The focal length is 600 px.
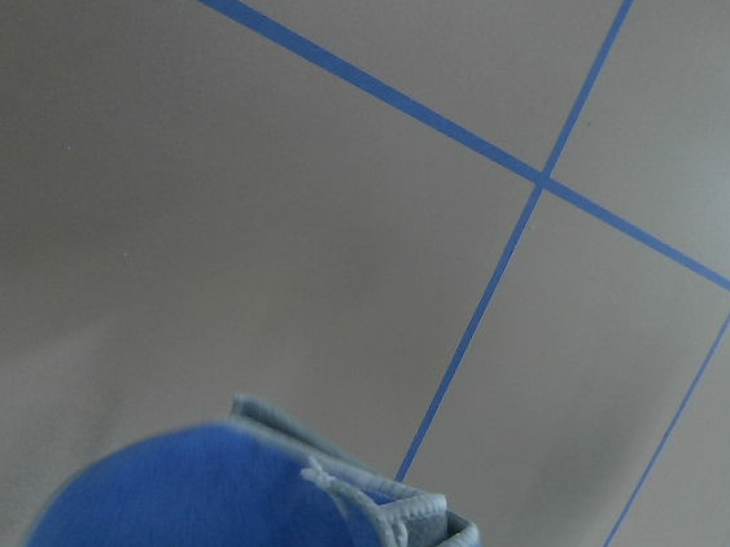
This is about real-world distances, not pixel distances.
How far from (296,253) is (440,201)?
117mm

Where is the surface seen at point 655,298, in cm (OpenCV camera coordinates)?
(30.1, 2.6, 63.1)

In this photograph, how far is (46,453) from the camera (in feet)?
1.156

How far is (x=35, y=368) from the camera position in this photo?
1.091 ft

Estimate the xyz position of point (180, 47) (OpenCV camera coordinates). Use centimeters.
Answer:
(-9.6, -11.9, 31.3)

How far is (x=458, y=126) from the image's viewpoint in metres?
0.424

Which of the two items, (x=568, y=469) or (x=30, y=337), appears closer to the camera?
(x=30, y=337)

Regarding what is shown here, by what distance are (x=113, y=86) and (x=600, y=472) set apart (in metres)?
0.652

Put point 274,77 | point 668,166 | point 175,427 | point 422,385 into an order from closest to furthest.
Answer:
1. point 274,77
2. point 175,427
3. point 422,385
4. point 668,166

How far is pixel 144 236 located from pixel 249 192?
66mm

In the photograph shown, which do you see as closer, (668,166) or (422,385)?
(422,385)

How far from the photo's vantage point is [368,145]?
39.2 cm

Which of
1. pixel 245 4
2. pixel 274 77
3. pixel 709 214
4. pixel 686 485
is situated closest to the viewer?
pixel 245 4

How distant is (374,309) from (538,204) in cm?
16.6

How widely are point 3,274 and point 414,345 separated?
11.33 inches

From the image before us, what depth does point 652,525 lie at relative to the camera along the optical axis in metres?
0.827

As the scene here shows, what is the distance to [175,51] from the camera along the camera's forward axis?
312 mm

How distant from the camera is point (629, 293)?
60.5 centimetres

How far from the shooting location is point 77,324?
336 mm

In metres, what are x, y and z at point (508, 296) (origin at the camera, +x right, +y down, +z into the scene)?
(0.122, 0.019, 0.514)

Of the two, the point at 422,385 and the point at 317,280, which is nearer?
the point at 317,280

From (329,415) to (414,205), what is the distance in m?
0.170

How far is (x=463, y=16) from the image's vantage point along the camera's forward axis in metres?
0.394
